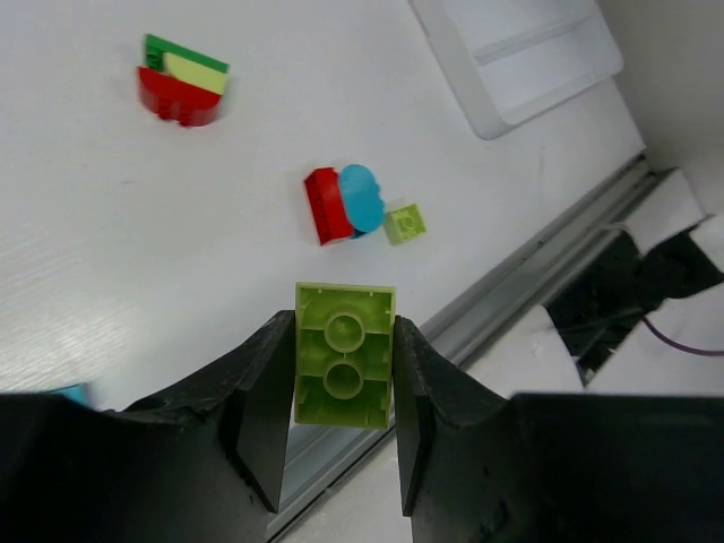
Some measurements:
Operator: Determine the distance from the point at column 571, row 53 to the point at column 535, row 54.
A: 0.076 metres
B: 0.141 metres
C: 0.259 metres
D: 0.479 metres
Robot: A
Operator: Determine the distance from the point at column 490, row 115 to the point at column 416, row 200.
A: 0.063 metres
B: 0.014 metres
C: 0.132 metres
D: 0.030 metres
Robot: C
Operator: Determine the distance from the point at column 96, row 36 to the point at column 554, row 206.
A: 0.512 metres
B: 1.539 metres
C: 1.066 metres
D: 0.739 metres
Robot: A
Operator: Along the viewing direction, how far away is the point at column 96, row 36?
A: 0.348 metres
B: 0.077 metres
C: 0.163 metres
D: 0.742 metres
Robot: A
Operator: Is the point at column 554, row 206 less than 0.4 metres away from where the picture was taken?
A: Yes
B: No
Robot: B
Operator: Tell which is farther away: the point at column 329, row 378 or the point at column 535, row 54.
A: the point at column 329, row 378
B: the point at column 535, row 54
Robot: B
